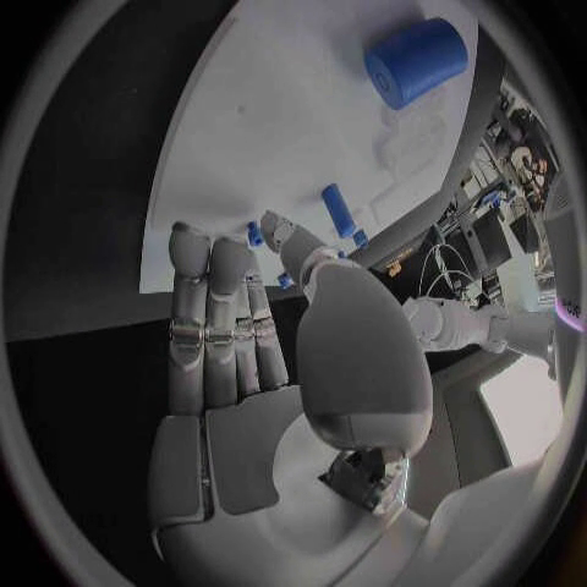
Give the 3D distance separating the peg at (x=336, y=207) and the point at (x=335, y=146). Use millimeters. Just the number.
41
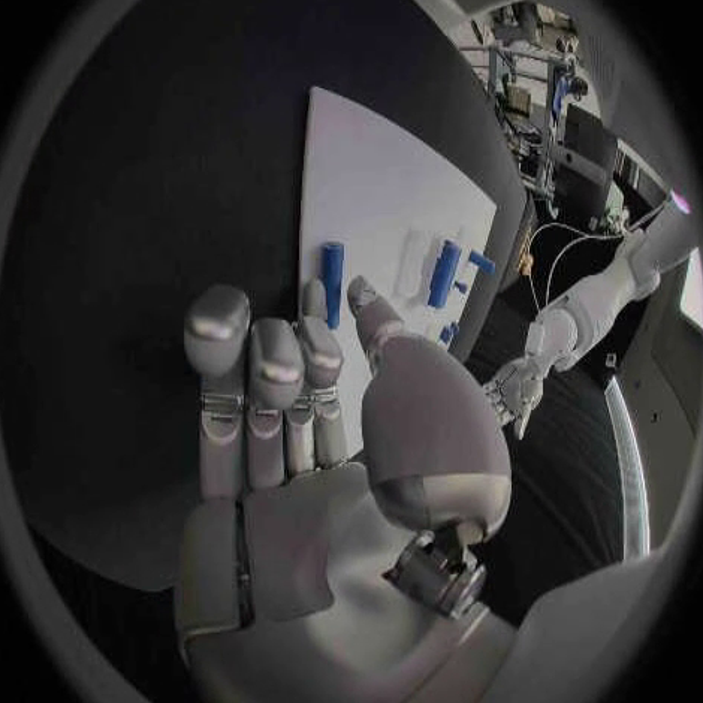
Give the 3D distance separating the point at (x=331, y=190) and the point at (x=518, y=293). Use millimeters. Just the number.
3133
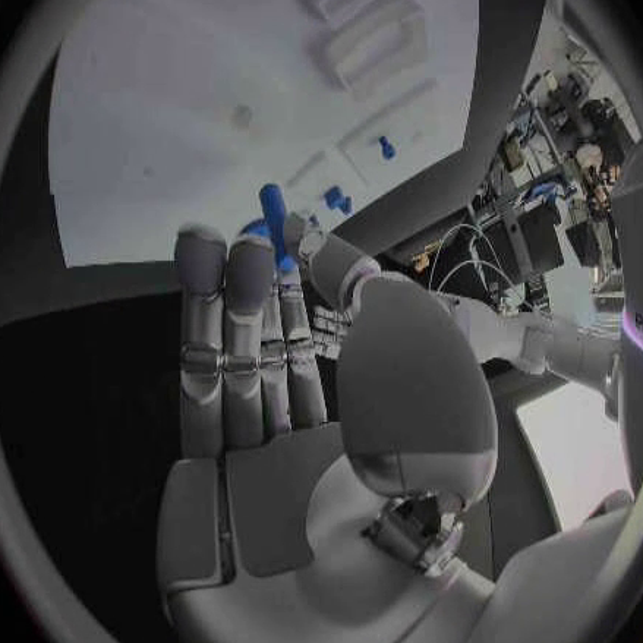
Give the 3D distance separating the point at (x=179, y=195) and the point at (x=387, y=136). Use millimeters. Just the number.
219
